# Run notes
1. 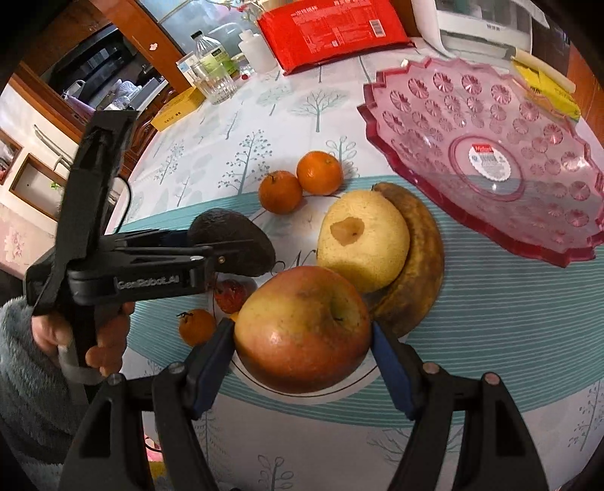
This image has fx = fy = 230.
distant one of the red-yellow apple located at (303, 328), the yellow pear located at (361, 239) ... yellow pear
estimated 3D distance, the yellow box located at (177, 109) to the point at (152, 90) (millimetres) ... 1278
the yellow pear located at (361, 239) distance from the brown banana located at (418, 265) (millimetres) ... 48
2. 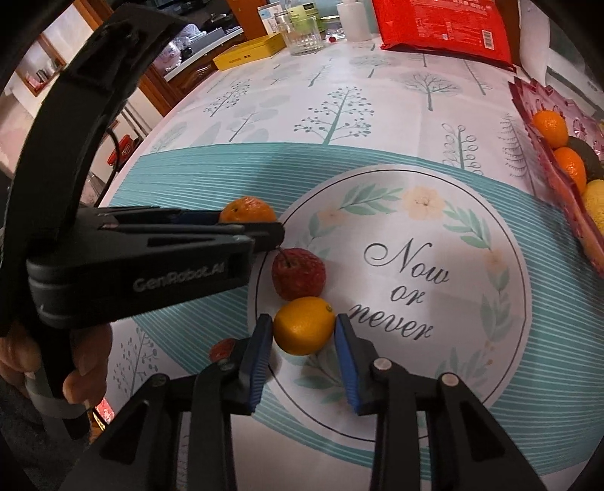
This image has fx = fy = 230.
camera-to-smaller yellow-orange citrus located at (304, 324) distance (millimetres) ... 108
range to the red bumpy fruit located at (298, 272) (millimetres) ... 128
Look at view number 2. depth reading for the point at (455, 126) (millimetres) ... 169
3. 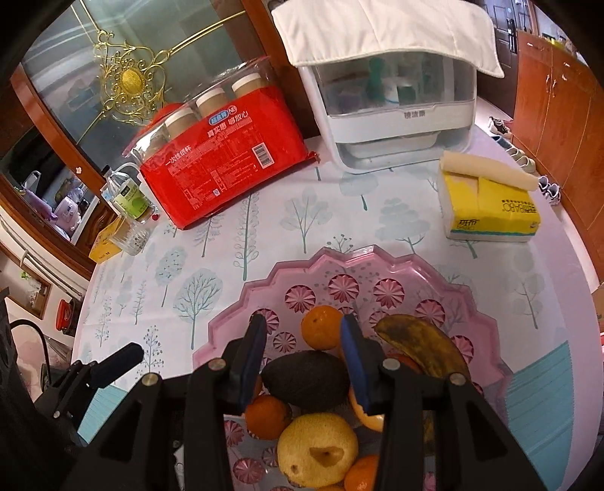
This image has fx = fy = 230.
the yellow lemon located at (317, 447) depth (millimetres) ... 132
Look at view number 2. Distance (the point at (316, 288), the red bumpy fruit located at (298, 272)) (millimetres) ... 16
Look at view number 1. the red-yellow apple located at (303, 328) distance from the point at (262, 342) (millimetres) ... 17
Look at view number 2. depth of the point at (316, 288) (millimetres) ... 134
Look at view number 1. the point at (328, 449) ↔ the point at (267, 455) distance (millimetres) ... 61
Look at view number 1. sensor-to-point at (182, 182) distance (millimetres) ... 344
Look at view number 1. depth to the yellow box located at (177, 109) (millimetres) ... 473
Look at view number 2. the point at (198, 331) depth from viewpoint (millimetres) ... 162
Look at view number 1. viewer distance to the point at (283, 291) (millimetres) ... 94
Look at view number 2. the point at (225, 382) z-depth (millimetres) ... 70
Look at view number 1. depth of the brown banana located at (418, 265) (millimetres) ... 146
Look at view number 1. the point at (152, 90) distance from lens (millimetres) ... 1077
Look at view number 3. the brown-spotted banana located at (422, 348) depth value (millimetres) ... 148
